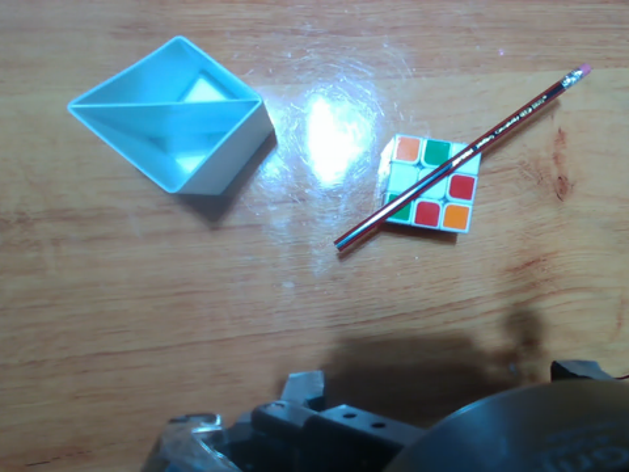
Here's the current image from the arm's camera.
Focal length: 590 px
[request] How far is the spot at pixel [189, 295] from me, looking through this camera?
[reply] About 0.428 m.
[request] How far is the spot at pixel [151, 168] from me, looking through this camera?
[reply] About 0.329 m.
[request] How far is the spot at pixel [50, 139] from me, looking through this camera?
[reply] About 0.430 m.
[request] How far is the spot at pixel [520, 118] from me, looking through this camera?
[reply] About 0.386 m.
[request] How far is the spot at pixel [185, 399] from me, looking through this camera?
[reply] About 0.429 m.
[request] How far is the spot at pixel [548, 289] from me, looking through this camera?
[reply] About 0.421 m.
